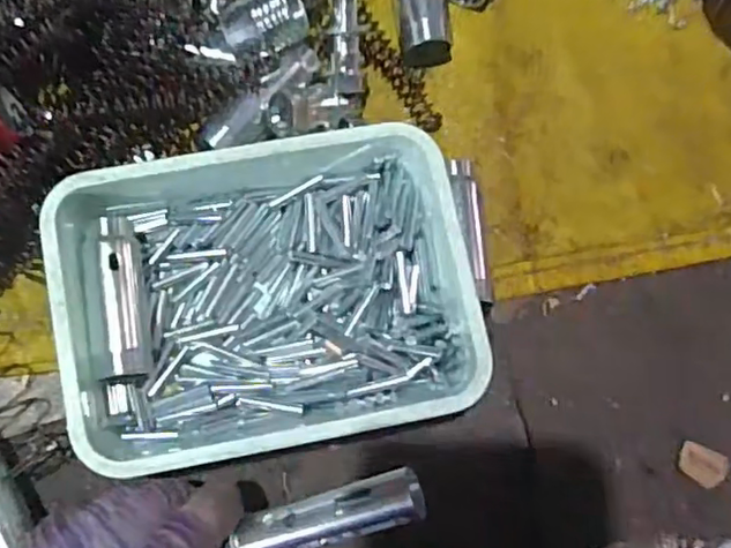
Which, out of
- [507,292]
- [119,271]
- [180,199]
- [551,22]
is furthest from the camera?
[551,22]

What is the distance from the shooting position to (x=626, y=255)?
35.6 centimetres

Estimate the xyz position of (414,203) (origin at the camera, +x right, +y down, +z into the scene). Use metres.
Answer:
(0.020, -0.031, 0.312)

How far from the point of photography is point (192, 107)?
1.017ft

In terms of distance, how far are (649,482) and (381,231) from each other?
0.176 metres

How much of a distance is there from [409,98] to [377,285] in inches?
4.06

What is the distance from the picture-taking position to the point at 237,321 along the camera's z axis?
30.8cm

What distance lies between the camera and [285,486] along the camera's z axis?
30.5cm

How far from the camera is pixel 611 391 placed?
13.65 inches

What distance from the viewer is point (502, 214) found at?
0.348 m

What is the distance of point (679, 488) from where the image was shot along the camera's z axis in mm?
343

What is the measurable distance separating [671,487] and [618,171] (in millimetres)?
156

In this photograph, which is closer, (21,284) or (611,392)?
(21,284)

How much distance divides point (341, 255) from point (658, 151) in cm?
17.7

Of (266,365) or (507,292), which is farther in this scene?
(507,292)

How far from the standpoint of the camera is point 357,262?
0.310 metres

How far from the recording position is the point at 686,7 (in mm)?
387

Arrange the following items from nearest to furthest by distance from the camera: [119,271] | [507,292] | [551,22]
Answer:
[119,271], [507,292], [551,22]

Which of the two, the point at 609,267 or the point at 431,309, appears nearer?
the point at 431,309

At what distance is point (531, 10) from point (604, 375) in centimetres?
19.0

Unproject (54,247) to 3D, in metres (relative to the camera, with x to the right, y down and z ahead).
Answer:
(-0.127, -0.011, 0.264)

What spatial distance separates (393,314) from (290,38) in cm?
13.6

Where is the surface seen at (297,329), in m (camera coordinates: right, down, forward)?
(-0.032, 0.025, 0.308)
